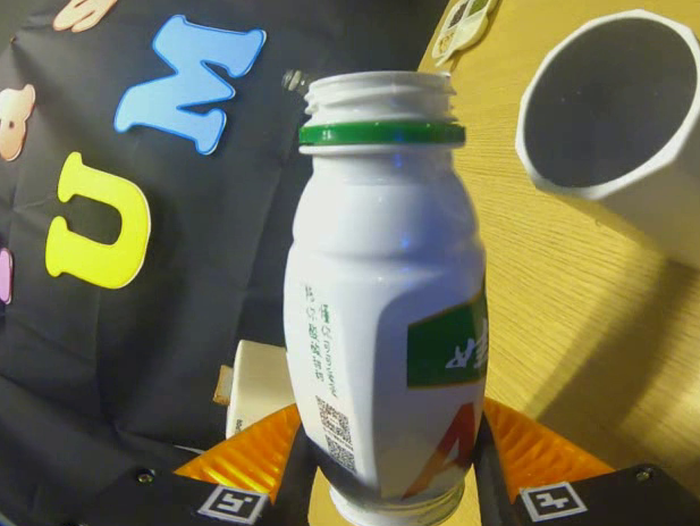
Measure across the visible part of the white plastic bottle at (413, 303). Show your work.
Physical span ≈ 4.9 cm
Edges: (284, 303), (486, 303)
Apparent span = 486 − 284 = 202 px
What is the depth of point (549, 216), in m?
0.243
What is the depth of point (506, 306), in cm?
24.8
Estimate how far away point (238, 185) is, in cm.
74.0
